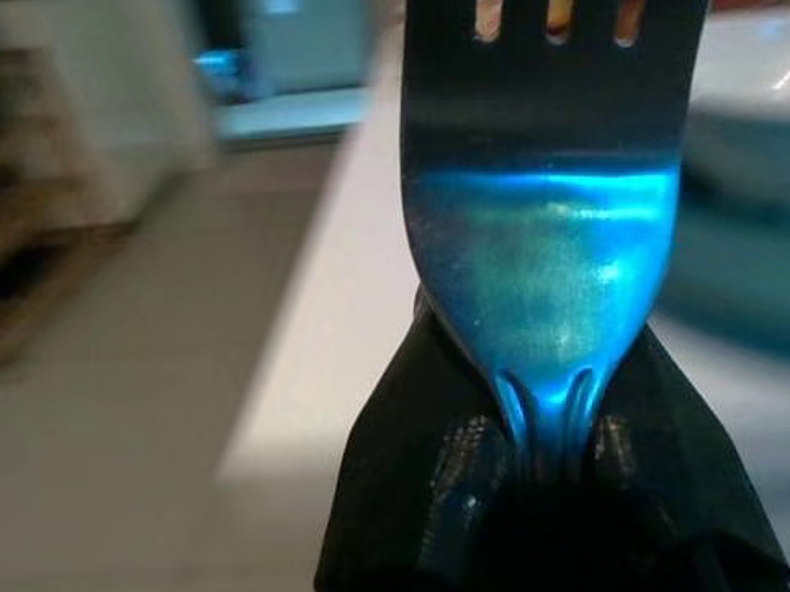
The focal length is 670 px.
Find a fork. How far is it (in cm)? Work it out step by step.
Pixel: (538, 156)
Edges: (402, 96), (677, 159)
Apparent size = √((677 − 402)² + (159 − 96)²) = 282 px
Physical size ≈ 3.3 cm
Distance from the camera = focal length × physical size / apparent size = 670 × 3.3 / 282 = 7.8 cm
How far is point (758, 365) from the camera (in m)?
0.208
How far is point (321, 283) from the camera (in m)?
0.293
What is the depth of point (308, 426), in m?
0.221
